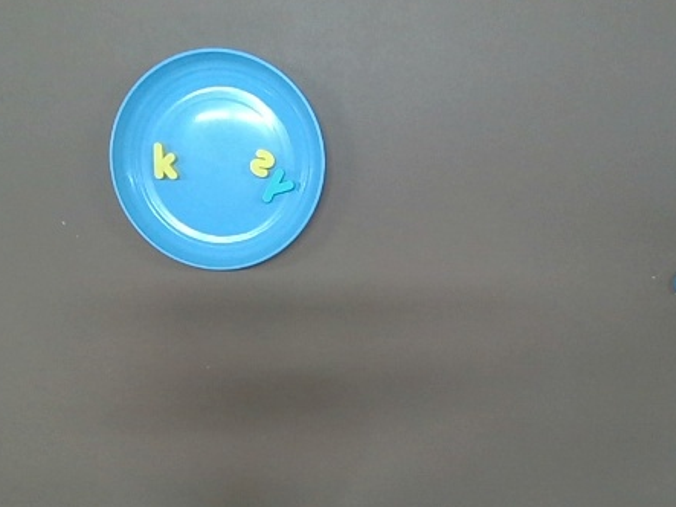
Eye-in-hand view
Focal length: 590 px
<question>Distance of the blue plate from the lens? In m, please.</question>
<answer>~0.571 m.</answer>
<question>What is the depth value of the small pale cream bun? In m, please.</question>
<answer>Not visible.</answer>
<question>Calculate the distance from point (x=434, y=168) to point (x=536, y=387). In m, please.</question>
<answer>~0.251 m.</answer>
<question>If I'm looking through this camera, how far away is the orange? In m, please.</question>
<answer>Not in the image.</answer>
